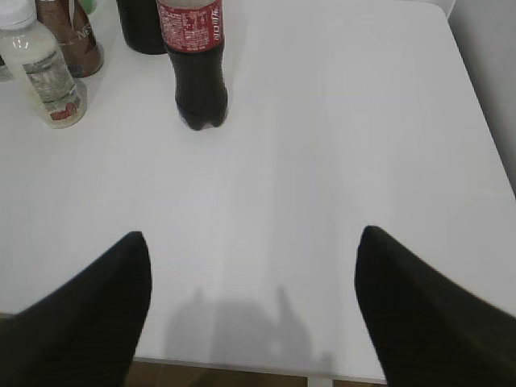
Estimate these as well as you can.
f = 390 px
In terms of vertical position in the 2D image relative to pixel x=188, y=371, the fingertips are further up.
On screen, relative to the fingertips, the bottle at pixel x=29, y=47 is higher.
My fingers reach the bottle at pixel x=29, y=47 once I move 204 mm to the left, 31 mm up and 293 mm forward.
